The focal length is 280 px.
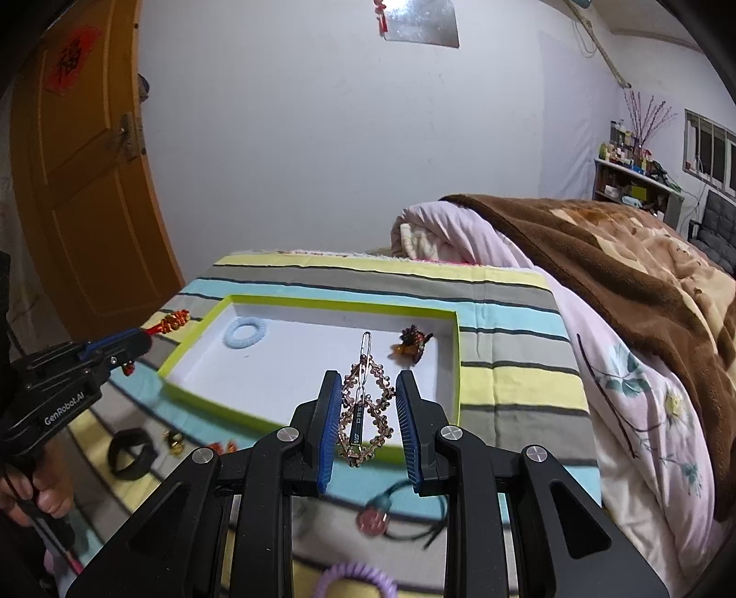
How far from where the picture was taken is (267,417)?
22.5 cm

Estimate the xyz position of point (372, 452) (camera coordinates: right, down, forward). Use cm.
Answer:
(0.3, 6.1, 10.9)

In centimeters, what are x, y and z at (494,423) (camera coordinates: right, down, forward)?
(10.5, 9.4, 20.1)

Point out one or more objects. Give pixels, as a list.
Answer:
- black band [129, 452]
- beaded diamond-shaped hair clip [365, 406]

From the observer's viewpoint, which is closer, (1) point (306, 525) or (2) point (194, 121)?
(1) point (306, 525)

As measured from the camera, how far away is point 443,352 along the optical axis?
0.891 ft

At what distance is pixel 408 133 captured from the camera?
1.146 m

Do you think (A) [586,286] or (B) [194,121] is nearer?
(A) [586,286]

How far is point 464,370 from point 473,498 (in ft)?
0.701

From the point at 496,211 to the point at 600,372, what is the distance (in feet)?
1.436

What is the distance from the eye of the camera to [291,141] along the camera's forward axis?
106.3 cm

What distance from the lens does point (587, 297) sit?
400 mm

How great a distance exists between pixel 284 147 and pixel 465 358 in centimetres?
120.0

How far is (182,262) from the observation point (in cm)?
124.2

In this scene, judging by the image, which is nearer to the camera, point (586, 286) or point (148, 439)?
point (148, 439)

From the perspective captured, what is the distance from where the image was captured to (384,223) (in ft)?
4.583

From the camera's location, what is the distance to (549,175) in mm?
1413

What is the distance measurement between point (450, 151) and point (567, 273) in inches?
42.00
